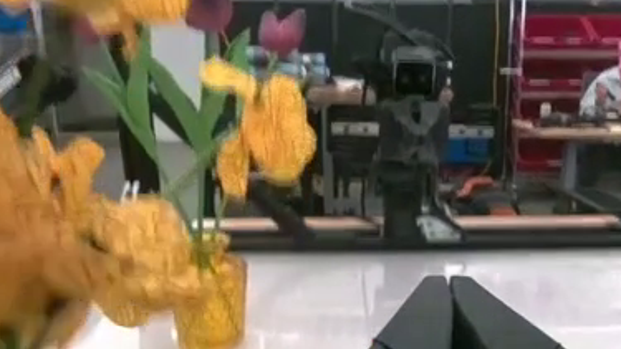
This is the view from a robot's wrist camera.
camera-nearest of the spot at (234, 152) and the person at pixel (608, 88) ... the spot at (234, 152)
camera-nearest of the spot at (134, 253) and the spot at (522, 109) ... the spot at (134, 253)
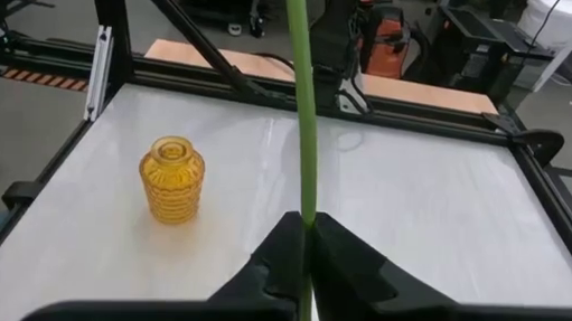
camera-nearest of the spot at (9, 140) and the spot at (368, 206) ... the spot at (368, 206)
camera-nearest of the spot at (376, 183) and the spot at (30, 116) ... the spot at (376, 183)
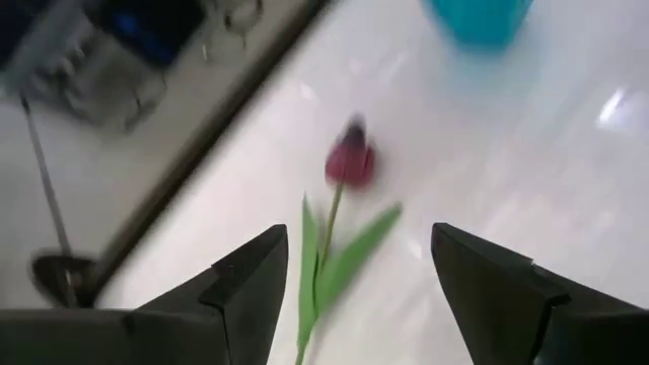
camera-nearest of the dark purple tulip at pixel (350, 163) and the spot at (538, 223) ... the spot at (538, 223)
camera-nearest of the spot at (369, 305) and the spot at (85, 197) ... the spot at (369, 305)
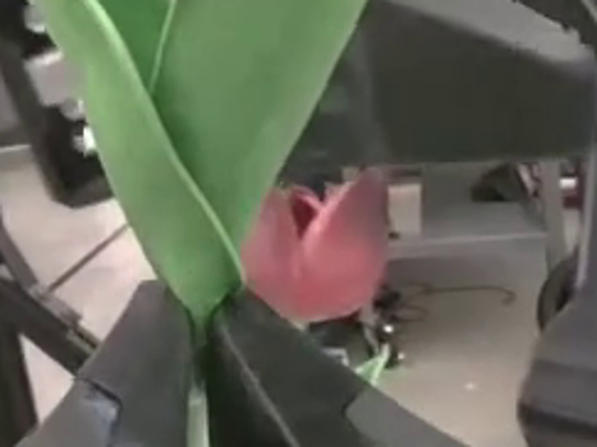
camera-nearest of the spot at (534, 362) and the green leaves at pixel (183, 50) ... the green leaves at pixel (183, 50)
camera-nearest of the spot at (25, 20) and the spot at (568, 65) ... the spot at (568, 65)
